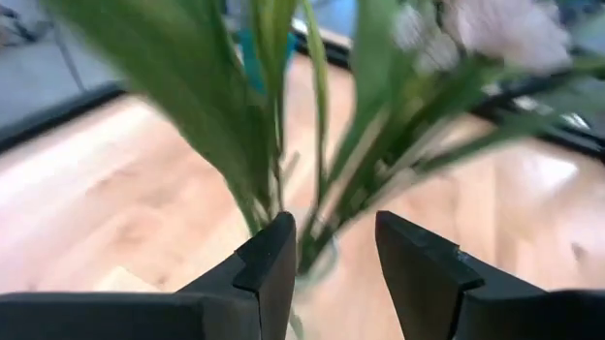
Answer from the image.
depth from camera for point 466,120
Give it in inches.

23.1in

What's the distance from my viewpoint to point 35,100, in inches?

72.1in

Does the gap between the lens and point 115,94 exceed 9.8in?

yes

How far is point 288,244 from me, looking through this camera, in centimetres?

8.7cm

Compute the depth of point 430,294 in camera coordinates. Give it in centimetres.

6.8cm

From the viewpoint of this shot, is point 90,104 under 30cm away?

no

